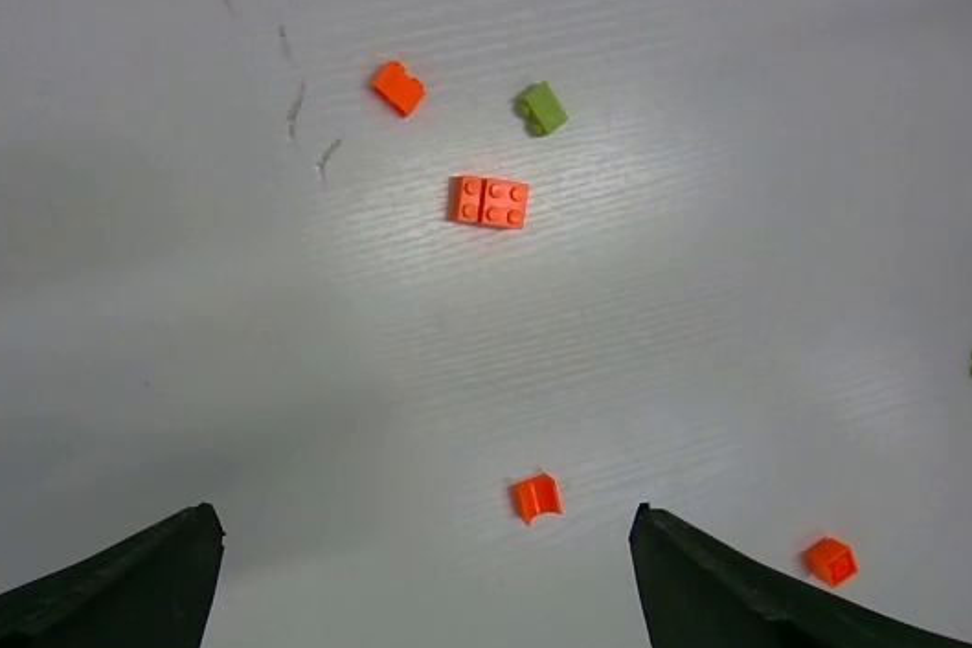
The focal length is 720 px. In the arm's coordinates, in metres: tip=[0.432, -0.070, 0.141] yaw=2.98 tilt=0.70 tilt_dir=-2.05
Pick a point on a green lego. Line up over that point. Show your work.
Green lego: at (541, 107)
Where the gripper would land: (348, 414)
Gap right in the picture ≈ 0.070 m
Gap up in the picture ≈ 0.110 m
Picture right, in the arm's axes = (cos(yaw), sin(yaw)) = (cos(2.98), sin(2.98)) = (-0.987, 0.161)
Picture up, in the arm's axes = (-sin(yaw), cos(yaw)) = (-0.161, -0.987)
Move = gap right × picture right + gap up × picture up = 0.070 × (-0.987, 0.161) + 0.110 × (-0.161, -0.987) = (-0.087, -0.097) m
Goal = tip + move = (0.432, -0.070) + (-0.087, -0.097) = (0.345, -0.167) m
Length of the move = √((-0.087)² + (-0.097)²) = 0.130 m
Lined up already (within 0.02 m)? 0.130 ≥ 0.02, so no
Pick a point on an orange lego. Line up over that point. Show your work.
Orange lego: at (401, 89)
Where the gripper would land: (348, 414)
Gap right in the picture ≈ 0.020 m
Gap up in the picture ≈ 0.113 m
Picture right, in the arm's axes = (cos(yaw), sin(yaw)) = (cos(2.98), sin(2.98)) = (-0.987, 0.161)
Picture up, in the arm's axes = (-sin(yaw), cos(yaw)) = (-0.161, -0.987)
Move = gap right × picture right + gap up × picture up = 0.020 × (-0.987, 0.161) + 0.113 × (-0.161, -0.987) = (-0.038, -0.108) m
Goal = tip + move = (0.432, -0.070) + (-0.038, -0.108) = (0.394, -0.178) m
Length of the move = √((-0.038)² + (-0.108)²) = 0.114 m
Lined up already (within 0.02 m)? 0.114 ≥ 0.02, so no
